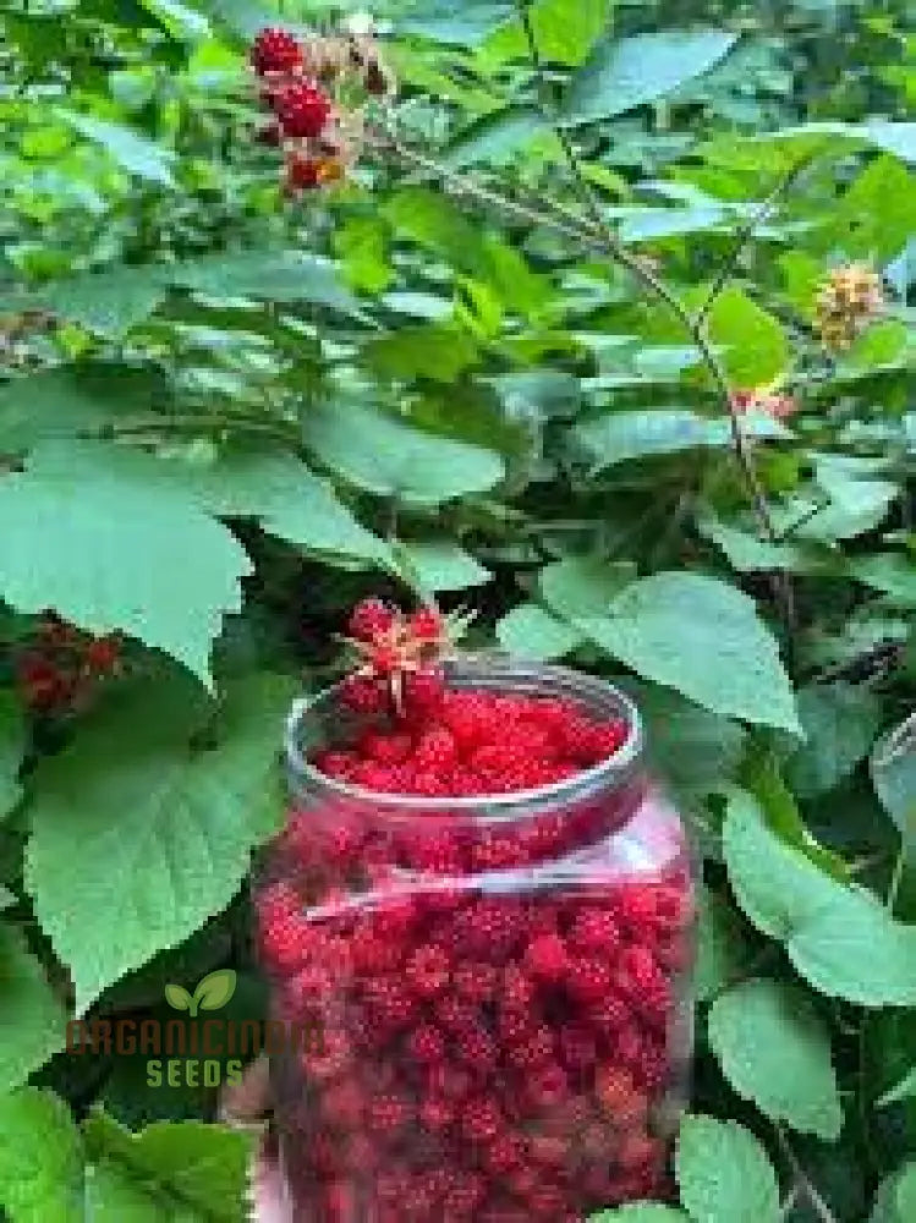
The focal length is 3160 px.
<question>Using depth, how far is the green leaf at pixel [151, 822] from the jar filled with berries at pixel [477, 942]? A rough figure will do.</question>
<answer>Roughly 0.10 meters in a straight line.</answer>
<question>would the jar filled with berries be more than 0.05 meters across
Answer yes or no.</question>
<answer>Yes</answer>
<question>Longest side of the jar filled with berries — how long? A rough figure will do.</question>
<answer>Looks like 0.15 meters.</answer>
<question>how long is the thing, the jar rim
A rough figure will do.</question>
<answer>0.09 meters, roughly.</answer>
